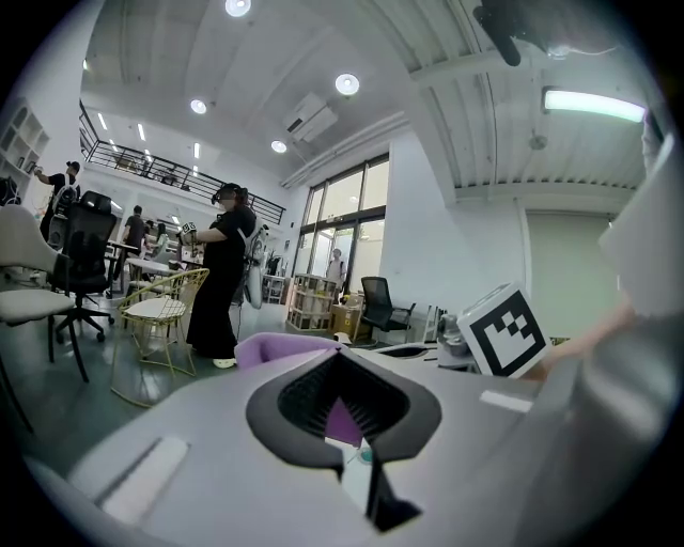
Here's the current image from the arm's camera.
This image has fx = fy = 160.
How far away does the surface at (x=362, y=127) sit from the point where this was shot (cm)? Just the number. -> 364
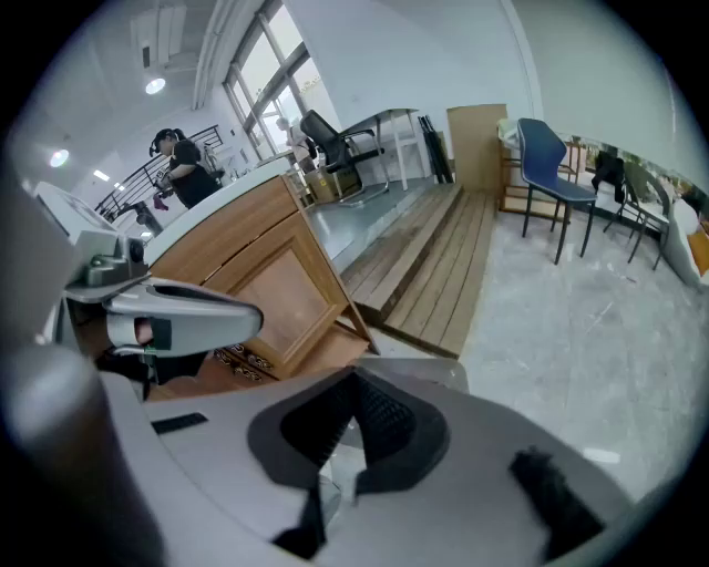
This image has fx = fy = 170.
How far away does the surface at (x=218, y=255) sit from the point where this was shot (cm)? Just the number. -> 22
